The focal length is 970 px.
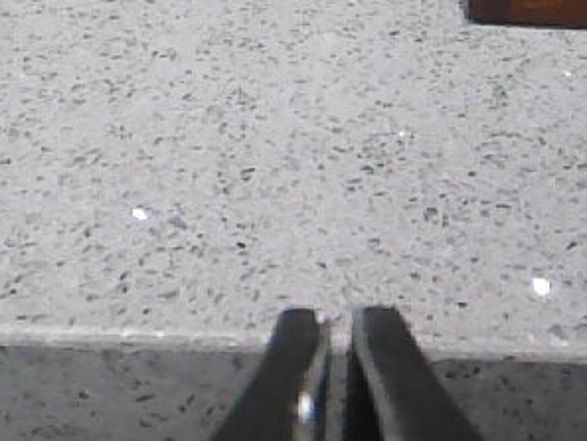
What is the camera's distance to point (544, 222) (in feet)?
0.702

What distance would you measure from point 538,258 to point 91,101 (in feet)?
0.379

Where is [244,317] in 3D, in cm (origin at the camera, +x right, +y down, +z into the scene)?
(-0.9, 1.8, 19.3)

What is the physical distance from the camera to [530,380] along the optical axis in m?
0.190

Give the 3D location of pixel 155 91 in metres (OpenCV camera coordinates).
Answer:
(-0.035, -0.033, 0.248)

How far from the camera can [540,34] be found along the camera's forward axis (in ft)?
0.895

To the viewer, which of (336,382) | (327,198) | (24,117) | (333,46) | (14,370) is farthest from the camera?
(333,46)

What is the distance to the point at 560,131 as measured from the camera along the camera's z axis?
0.239 m

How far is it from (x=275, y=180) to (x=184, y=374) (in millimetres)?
51

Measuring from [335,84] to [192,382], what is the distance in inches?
3.68

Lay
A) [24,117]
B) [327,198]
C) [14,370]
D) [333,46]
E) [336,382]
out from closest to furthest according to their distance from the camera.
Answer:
1. [336,382]
2. [14,370]
3. [327,198]
4. [24,117]
5. [333,46]

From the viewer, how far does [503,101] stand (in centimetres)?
24.8

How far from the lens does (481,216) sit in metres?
0.215

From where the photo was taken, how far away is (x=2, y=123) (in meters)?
0.237

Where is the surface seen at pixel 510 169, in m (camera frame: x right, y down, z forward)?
(0.051, -0.012, 0.228)

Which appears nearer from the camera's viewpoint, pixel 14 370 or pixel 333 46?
pixel 14 370

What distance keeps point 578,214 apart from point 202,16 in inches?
4.84

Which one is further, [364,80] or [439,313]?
[364,80]

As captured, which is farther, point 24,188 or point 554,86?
point 554,86

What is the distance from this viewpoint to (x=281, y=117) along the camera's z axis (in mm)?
241

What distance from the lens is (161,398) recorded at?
7.77 inches

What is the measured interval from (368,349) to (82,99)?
6.37 inches

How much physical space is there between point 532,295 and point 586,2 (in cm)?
10.9
